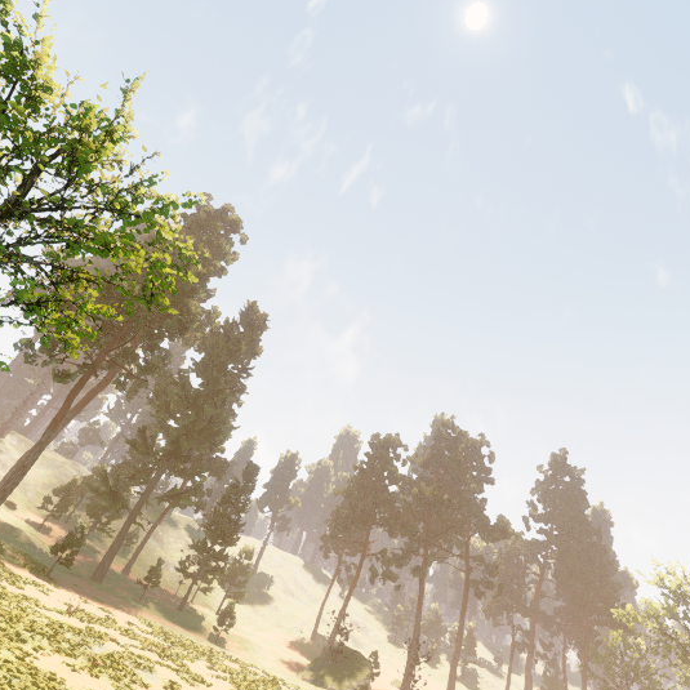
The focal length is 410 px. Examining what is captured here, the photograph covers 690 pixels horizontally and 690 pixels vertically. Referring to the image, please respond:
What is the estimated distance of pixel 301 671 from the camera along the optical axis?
39.2m

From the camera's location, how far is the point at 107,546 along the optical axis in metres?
55.7

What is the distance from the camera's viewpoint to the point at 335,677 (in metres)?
36.3

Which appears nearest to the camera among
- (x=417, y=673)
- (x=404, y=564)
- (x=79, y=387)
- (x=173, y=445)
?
(x=79, y=387)

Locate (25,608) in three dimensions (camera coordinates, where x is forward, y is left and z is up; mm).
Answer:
(16567, 12785, -10579)

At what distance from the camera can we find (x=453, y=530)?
59870 mm

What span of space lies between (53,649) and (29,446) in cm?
7456

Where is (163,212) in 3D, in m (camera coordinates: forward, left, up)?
(7.87, 3.37, 2.45)

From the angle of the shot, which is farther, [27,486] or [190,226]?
[27,486]

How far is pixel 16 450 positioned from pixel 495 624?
83983 mm

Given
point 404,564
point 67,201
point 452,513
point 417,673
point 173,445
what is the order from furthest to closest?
point 417,673 → point 452,513 → point 404,564 → point 173,445 → point 67,201

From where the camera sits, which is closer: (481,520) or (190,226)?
(190,226)

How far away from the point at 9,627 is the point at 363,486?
45.0 meters

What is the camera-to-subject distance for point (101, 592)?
33907mm

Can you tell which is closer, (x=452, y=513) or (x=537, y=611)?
(x=452, y=513)

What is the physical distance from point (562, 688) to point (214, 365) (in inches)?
2866

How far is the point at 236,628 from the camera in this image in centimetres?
4820

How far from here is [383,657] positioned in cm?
6568

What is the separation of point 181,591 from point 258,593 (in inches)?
698

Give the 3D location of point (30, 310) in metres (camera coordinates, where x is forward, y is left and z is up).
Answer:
(6.99, 5.19, 0.56)

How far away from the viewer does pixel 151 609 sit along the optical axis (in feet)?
120

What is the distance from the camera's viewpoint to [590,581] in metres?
61.2

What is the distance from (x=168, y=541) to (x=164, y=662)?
5769cm
